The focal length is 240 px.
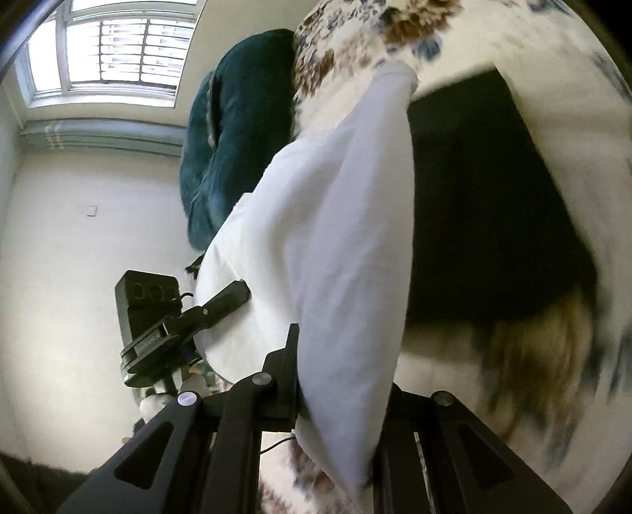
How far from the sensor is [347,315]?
2.58 inches

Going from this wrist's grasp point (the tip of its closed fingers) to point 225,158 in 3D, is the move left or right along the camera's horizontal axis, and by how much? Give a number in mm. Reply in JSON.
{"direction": "left", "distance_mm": 195}

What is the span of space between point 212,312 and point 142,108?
224.2cm

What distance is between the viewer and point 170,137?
159.2 centimetres

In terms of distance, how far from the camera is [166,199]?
5.989ft

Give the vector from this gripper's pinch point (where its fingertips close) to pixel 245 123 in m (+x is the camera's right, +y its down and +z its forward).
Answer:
(-0.162, -0.351, 0.317)

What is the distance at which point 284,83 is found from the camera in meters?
0.517

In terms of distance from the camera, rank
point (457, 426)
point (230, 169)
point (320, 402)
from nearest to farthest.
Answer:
point (457, 426), point (320, 402), point (230, 169)

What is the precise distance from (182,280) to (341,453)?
7.108ft

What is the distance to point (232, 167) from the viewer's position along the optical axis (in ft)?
1.443

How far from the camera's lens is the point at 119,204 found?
1539 millimetres

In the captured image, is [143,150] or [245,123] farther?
[143,150]

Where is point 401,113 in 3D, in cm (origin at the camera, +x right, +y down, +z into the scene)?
(2.6, -4.9, 6.2)

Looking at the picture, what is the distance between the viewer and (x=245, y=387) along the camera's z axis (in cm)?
7.3

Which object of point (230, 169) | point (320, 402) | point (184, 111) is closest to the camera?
point (320, 402)

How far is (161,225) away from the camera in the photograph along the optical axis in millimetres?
1789

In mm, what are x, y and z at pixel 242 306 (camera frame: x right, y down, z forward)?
(-58, 29, 176)

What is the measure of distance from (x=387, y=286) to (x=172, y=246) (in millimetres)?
2205

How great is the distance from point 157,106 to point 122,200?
2.841ft

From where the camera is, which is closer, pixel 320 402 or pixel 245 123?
pixel 320 402

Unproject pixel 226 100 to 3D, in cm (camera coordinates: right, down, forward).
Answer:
(-23.0, -41.6, 46.7)

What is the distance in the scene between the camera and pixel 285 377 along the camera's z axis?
8.4 centimetres

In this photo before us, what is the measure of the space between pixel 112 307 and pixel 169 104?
1731 mm

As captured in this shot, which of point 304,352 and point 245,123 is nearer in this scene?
point 304,352

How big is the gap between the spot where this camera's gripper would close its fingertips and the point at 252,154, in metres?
0.448

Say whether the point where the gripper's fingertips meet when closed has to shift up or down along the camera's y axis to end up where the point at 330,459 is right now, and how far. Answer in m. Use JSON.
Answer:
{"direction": "down", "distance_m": 0.033}

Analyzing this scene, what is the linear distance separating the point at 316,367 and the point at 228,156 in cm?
48.8
